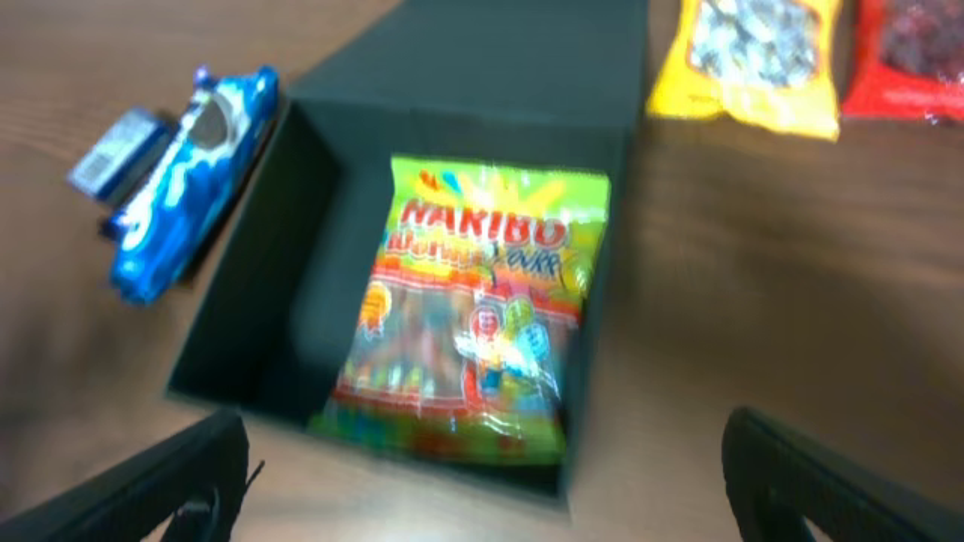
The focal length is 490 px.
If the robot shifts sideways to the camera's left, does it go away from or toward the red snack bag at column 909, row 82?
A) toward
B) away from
B) away from

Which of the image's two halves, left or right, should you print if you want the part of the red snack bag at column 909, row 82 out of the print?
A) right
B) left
B) left

